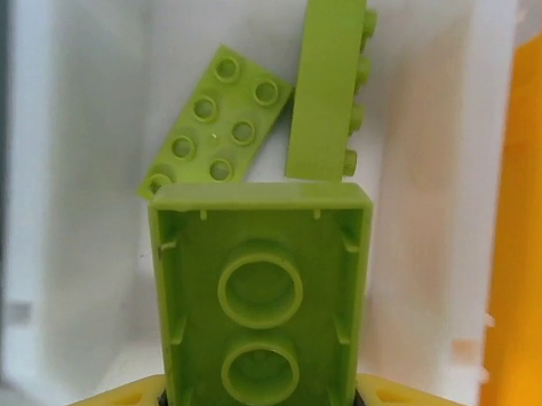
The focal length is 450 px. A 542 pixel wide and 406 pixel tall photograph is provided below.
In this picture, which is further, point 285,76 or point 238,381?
point 285,76

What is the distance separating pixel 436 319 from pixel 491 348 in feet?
0.055

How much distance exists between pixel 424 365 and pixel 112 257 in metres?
0.108

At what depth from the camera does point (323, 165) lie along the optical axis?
15.2cm

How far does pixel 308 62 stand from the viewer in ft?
0.497

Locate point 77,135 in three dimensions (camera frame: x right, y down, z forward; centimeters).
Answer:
(-5.5, -1.9, 12.7)

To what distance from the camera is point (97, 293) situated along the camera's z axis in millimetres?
146

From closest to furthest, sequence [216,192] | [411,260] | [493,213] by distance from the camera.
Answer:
[216,192], [493,213], [411,260]

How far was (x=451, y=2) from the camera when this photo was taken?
0.119 metres

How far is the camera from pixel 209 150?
0.535 feet

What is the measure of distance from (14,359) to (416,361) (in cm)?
10.7

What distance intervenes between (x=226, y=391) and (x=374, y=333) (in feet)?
0.324

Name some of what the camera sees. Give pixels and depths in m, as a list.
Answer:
- lime green brick [260,295]: 0.077 m
- white bin [86,124]: 0.133 m

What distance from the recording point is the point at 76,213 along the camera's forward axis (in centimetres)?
12.9

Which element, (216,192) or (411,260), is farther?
(411,260)

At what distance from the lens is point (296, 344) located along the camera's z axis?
0.079 meters

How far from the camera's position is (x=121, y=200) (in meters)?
0.163

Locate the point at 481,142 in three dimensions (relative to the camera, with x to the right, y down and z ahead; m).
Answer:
(0.049, -0.014, 0.108)
